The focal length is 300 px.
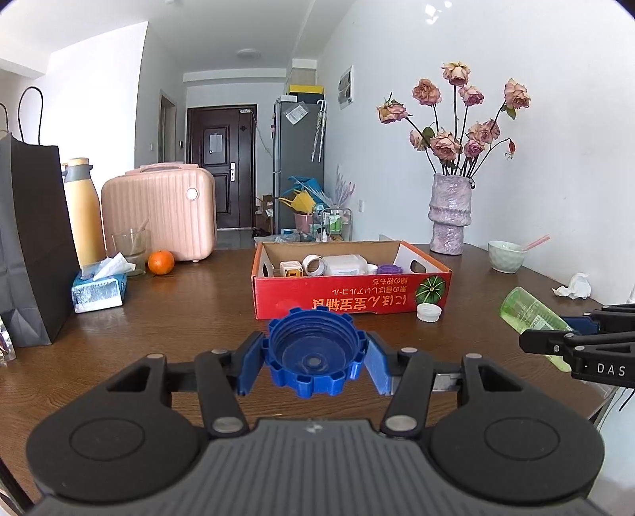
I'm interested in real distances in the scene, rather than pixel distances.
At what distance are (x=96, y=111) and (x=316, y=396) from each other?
10.558 feet

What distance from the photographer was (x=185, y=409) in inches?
9.93

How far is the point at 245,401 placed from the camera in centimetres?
27.5

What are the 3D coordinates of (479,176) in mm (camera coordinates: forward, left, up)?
(918, -586, 320)

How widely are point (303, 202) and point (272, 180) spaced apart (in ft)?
6.991

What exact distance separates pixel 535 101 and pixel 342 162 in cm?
205.7

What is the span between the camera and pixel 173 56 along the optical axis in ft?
9.500

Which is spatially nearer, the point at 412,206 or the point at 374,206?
the point at 412,206

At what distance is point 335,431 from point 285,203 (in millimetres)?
3094

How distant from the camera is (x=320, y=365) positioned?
0.450ft

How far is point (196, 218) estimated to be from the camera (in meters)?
0.665

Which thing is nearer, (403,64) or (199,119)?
(403,64)

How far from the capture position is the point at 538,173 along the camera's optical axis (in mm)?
647

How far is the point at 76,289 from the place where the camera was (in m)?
0.398

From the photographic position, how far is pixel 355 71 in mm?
1993

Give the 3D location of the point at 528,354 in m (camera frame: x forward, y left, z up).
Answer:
(0.332, -0.303, -0.128)

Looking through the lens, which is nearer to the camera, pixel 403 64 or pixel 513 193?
pixel 513 193

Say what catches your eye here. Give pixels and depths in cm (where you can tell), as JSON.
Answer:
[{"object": "green bowl", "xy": [506, 256], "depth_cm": 64.9}, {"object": "purple vase", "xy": [451, 214], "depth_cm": 78.5}, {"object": "red cardboard box", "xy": [349, 300], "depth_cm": 44.7}, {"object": "big blue notched cap", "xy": [316, 353], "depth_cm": 14.2}, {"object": "black bag", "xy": [32, 246]}, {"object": "tissue pack", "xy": [99, 288], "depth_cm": 42.5}]
